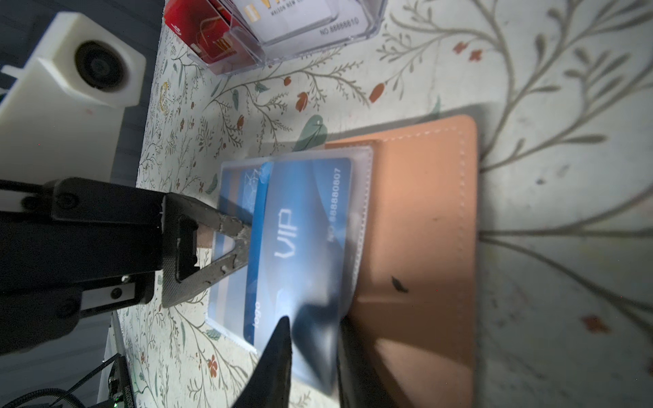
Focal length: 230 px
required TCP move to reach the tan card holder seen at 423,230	right 4 cm, then up 4 cm, then forward 0 cm
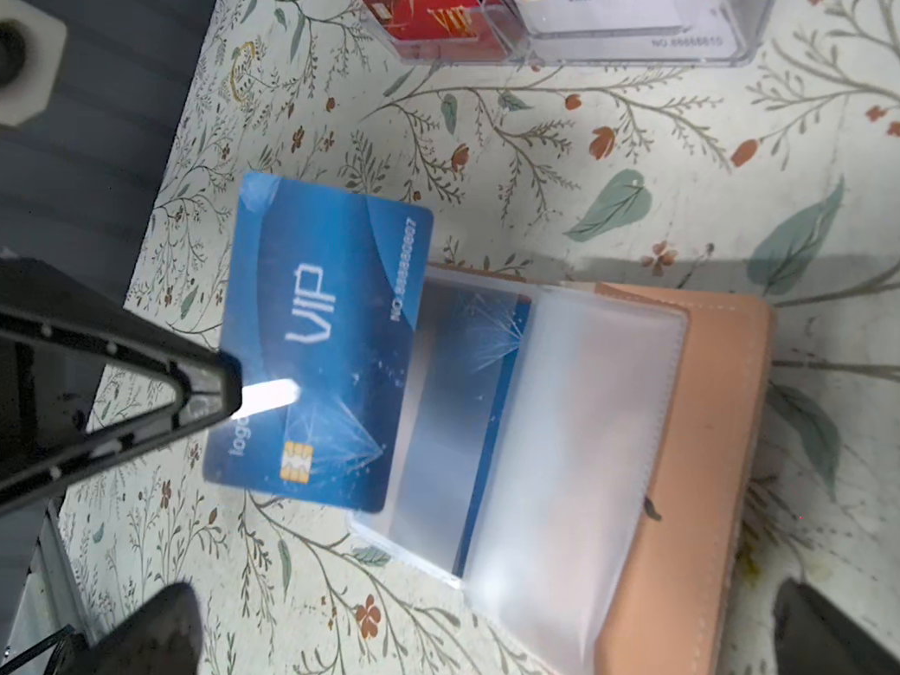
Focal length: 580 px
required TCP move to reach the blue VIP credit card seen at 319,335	left 5 cm, then up 0 cm, then forward 8 cm
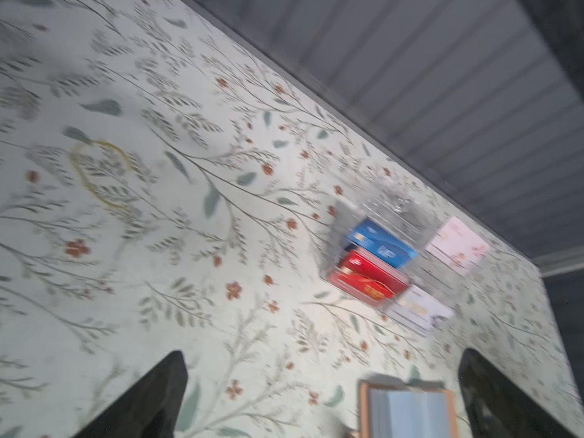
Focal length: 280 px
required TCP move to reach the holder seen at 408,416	right 10 cm, then down 25 cm, then forward 12 cm
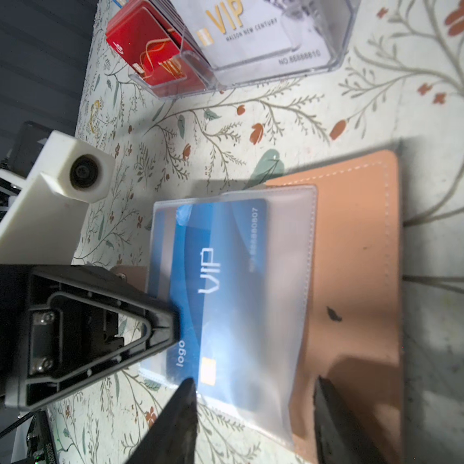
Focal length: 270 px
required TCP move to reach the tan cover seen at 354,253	right 4 cm, then up 4 cm, then forward 2 cm
